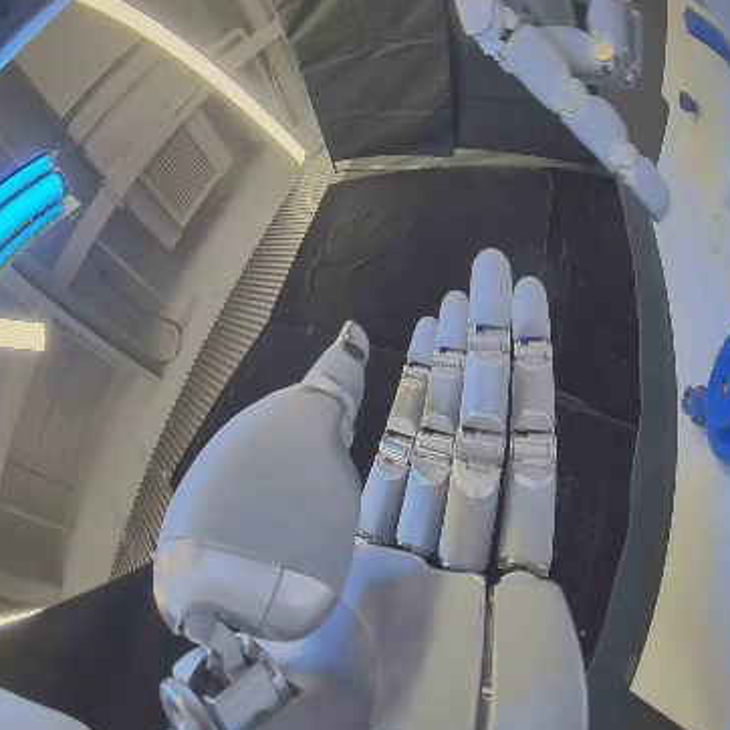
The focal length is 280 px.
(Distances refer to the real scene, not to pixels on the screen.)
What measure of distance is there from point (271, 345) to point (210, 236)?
1.197 m

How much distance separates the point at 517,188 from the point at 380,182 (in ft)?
2.103

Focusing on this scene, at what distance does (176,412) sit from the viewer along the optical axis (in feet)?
3.943

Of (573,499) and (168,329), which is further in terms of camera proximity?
(168,329)

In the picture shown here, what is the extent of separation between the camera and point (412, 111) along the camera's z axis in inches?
40.59

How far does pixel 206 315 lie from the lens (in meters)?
1.458

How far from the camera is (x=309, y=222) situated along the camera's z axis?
1362mm

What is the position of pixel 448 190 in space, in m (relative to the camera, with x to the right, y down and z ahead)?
(0.356, -0.584, 1.046)

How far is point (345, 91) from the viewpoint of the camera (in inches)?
40.80

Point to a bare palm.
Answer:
(458, 507)

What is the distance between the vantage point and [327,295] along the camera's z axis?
41.56 inches

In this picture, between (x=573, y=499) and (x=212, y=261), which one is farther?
(x=212, y=261)

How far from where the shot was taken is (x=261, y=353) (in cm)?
107.0

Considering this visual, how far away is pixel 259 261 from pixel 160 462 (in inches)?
40.17

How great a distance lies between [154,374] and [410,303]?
1576 millimetres

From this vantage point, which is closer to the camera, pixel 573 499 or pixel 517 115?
pixel 573 499

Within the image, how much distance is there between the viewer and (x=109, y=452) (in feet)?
4.184

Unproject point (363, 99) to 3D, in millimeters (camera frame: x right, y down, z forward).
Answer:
(15, -974, 1050)
